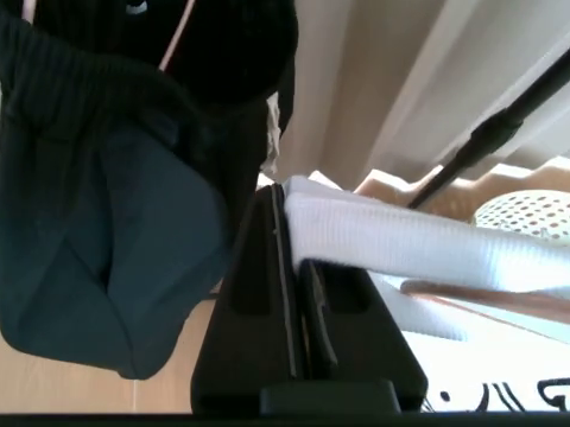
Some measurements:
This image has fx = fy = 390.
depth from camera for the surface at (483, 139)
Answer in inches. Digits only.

17.7

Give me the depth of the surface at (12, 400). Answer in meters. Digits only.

1.060

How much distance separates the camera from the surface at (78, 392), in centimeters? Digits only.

107.6

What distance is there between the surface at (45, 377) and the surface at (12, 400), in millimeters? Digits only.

107

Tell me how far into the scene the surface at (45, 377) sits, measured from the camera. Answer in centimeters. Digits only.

108.5

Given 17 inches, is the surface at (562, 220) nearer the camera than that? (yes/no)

no

